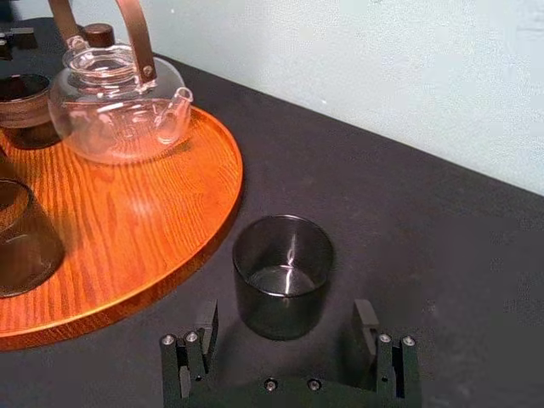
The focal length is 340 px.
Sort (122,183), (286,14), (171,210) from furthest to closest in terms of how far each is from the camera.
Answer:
(286,14) > (122,183) > (171,210)

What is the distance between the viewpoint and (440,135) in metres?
0.381

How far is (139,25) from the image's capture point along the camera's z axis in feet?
0.915

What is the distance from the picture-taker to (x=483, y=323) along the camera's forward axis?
0.799 feet

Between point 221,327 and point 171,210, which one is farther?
point 171,210

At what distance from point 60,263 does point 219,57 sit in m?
0.385

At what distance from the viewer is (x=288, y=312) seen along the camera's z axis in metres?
0.205

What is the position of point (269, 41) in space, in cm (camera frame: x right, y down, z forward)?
(-0.5, -22.5, 44.7)

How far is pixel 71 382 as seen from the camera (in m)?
0.206

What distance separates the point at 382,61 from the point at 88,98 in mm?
309

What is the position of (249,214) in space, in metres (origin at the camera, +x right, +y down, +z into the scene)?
(-0.023, 0.005, 0.315)

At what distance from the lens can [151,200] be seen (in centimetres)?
32.1

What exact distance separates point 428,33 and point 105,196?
356 mm

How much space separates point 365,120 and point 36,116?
377 millimetres

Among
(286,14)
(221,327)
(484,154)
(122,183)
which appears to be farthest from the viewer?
(286,14)

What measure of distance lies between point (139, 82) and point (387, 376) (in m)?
0.307

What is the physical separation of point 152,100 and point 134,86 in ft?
0.065

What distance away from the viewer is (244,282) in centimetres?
20.1

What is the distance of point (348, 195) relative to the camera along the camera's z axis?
1.112ft

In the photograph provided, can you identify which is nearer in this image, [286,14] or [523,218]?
[523,218]

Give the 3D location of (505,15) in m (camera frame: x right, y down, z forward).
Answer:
(0.200, -0.167, 0.287)

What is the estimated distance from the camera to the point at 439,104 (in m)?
0.363

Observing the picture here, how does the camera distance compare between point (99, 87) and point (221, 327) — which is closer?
point (221, 327)
